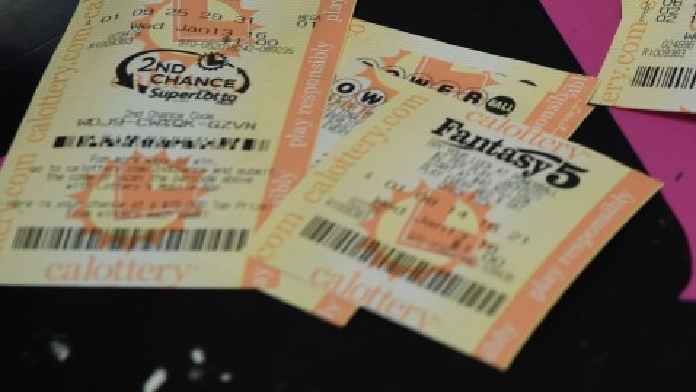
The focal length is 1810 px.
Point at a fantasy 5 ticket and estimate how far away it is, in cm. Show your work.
Position in the image: (450, 220)
Endpoints: (252, 238), (657, 188)
Apparent span = sqrt((657 - 252)^2 + (238 - 188)^2) = 408 px
Actual span ≈ 11.4 cm
Distance = focal length * actual span / apparent span = 1810 * 11.4 / 408 = 50.6 cm
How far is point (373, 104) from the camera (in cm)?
53.8
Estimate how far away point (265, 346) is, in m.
0.490
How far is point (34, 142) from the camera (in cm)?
53.5
